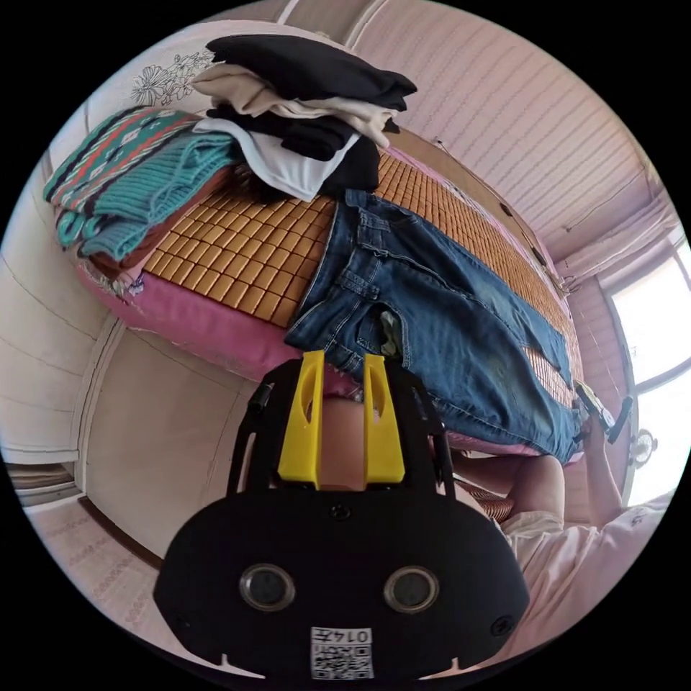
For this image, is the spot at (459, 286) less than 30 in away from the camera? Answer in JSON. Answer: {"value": true}
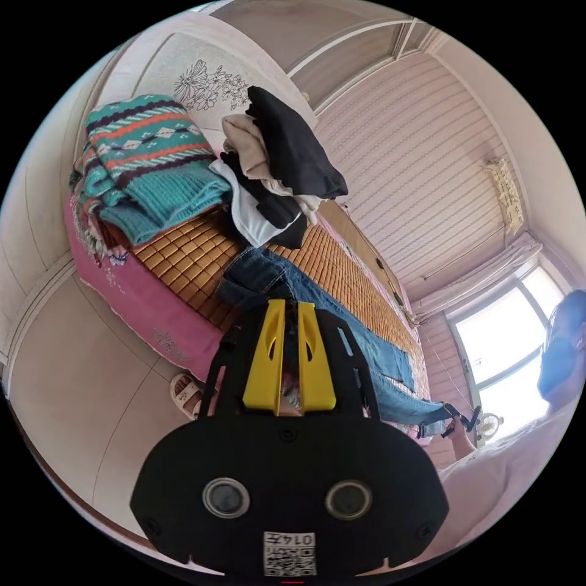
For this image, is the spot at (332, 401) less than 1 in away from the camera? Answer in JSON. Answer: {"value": false}
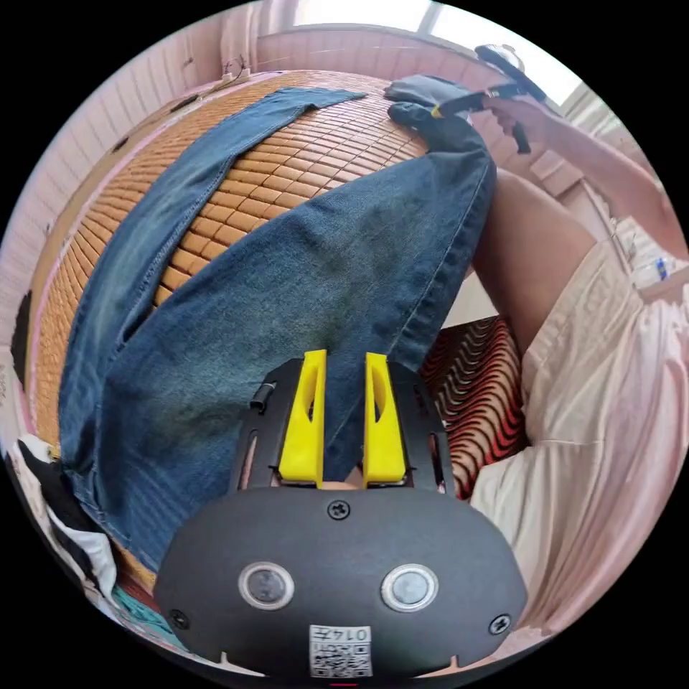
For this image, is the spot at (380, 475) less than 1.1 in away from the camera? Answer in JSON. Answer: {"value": false}
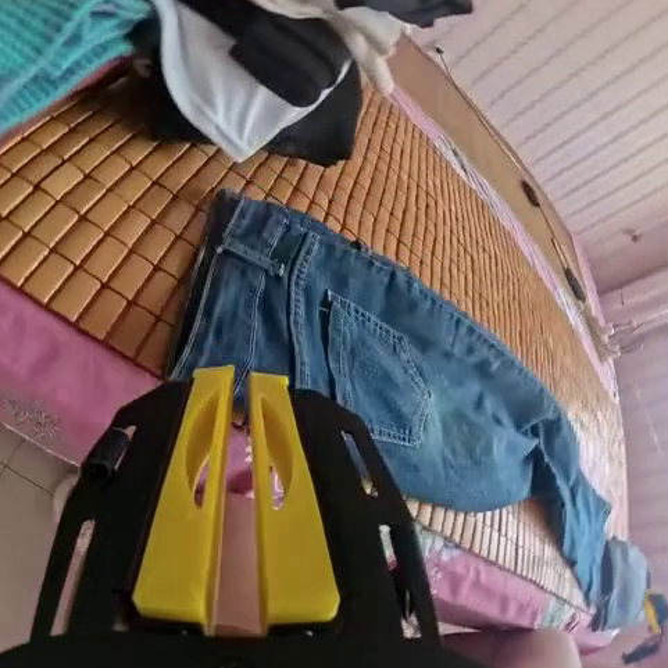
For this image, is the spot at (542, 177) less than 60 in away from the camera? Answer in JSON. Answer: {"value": false}
